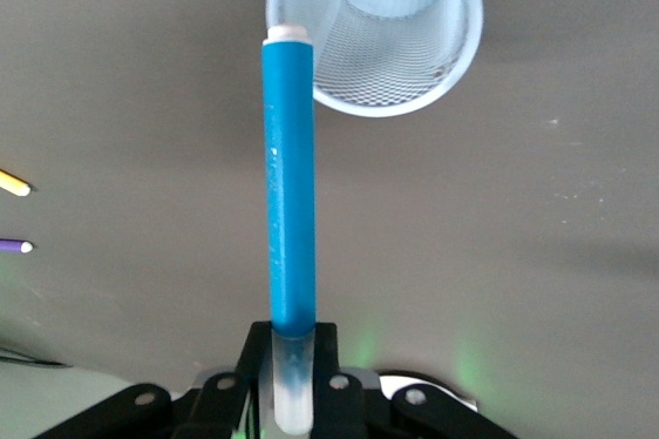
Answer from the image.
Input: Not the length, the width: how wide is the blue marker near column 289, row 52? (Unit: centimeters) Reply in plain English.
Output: It measures about 1.4 centimeters.
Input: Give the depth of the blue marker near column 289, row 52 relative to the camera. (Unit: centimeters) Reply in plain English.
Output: Roughly 12.7 centimeters from the viewpoint.
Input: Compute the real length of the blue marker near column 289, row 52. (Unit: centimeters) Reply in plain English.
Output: It measures roughly 13.1 centimeters.
